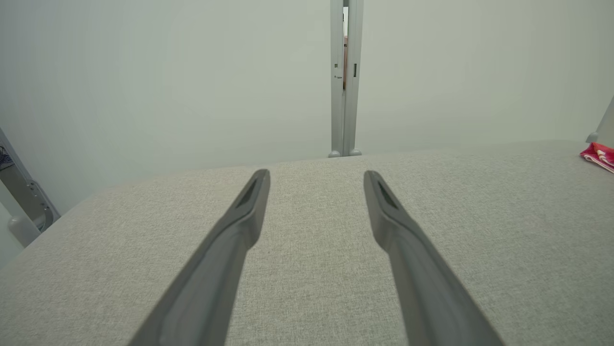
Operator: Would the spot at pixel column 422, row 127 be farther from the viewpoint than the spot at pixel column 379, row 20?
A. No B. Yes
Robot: B
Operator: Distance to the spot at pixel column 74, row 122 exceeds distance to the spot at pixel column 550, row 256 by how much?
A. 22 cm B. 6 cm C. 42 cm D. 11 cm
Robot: C
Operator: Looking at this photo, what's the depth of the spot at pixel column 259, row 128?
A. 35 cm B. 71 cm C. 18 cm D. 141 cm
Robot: B
